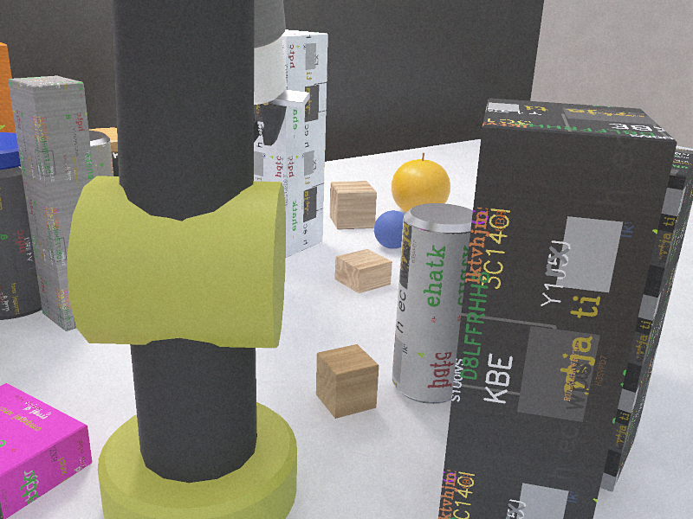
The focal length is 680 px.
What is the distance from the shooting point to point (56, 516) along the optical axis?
36.5 cm

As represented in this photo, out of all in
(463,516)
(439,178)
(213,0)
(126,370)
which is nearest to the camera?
(213,0)

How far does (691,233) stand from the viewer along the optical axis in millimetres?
845

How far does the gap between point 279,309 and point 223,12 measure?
14.0 cm

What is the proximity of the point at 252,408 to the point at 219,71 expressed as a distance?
172 millimetres

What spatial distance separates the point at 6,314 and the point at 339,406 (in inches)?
11.91

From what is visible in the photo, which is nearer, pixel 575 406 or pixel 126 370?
pixel 575 406

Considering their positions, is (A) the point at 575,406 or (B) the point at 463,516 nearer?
(A) the point at 575,406

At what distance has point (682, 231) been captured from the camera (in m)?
0.377

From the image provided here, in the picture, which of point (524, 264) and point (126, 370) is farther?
point (126, 370)

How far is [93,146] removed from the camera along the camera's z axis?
709mm

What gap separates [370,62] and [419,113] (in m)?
0.176

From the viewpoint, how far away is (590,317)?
11.31 inches

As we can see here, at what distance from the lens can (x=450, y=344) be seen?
45.6 cm

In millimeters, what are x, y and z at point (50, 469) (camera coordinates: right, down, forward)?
(-166, 118, 379)

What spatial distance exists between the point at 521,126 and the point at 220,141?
0.417 feet

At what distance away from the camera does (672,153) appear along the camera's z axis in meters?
0.257

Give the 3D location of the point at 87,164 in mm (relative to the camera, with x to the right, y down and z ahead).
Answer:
(-201, -74, 525)

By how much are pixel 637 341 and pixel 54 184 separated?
1.370 ft

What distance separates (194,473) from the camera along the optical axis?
34.1 cm

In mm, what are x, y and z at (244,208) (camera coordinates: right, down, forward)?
(-45, -23, 300)

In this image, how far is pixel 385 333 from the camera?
57.1 centimetres

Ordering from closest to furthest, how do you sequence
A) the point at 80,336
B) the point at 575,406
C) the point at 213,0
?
the point at 213,0 → the point at 575,406 → the point at 80,336
